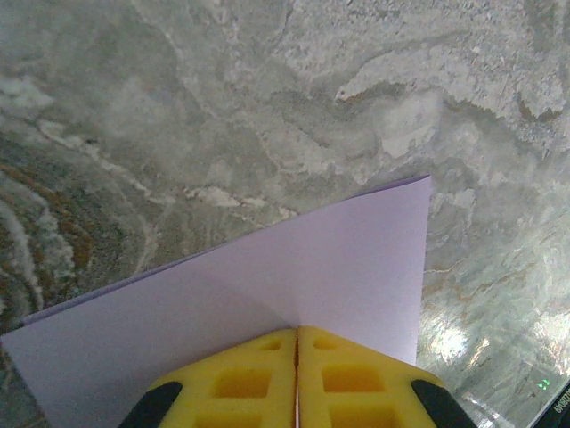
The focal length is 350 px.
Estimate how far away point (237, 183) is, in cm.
6.9
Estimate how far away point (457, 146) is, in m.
0.107
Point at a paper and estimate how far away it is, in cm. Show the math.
Pixel: (339, 267)
Edges: (32, 391), (422, 268)
Apparent size = sqrt((422 - 32)**2 + (391 - 268)**2) = 409 px
Actual size ~ 10.6 cm
Distance = focal length * actual size / apparent size = 350 * 10.6 / 409 = 9.1 cm
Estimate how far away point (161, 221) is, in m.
0.063
